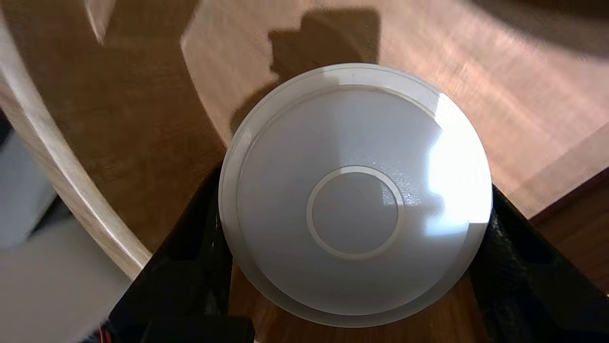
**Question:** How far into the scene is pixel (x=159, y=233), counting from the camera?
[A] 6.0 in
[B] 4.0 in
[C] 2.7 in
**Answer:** [A]

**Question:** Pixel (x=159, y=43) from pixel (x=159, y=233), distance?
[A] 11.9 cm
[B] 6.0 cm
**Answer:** [A]

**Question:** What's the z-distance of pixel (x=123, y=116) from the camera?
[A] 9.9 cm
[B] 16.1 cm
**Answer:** [B]

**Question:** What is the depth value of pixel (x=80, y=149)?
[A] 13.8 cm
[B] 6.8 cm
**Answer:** [A]

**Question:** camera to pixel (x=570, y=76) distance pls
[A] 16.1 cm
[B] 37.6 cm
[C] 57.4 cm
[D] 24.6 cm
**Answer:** [A]

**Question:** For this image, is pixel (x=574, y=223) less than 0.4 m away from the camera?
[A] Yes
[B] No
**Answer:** [A]

